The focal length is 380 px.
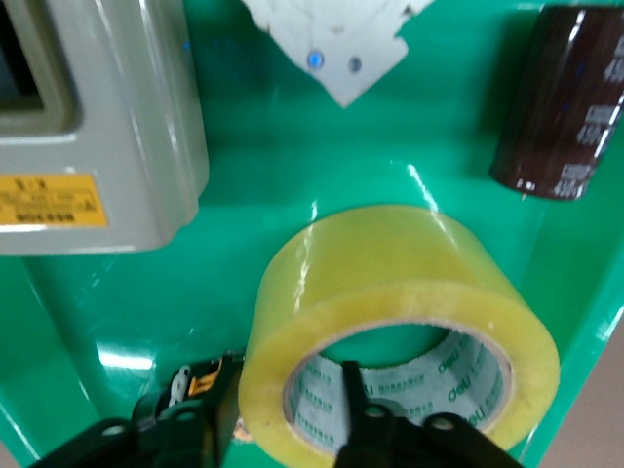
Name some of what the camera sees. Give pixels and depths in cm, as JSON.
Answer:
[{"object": "dark cylinder", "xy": [565, 107], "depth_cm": 10.4}, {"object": "tape", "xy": [390, 268], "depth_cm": 11.3}]

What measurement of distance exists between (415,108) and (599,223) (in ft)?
0.250

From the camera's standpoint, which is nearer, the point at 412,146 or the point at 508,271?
the point at 412,146

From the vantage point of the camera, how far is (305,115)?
0.129 m

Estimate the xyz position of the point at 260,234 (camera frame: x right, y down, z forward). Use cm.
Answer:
(-2.2, -0.2, 15.4)

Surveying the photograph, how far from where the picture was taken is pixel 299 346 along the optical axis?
11.7 cm

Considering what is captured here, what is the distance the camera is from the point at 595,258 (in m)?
0.135

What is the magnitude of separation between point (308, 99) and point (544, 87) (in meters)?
0.070

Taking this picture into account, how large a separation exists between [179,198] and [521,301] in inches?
4.15

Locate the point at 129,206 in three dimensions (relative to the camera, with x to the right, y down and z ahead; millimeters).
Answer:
(-45, -8, 92)

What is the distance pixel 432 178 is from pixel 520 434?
0.104 metres

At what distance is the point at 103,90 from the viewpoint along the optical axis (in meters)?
0.079

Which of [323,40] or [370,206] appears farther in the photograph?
[370,206]

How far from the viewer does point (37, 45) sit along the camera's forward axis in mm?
72

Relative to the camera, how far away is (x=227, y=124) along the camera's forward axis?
0.131 metres

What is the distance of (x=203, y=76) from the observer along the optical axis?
122mm

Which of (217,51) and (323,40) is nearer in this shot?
(323,40)

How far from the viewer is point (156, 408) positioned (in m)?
0.178
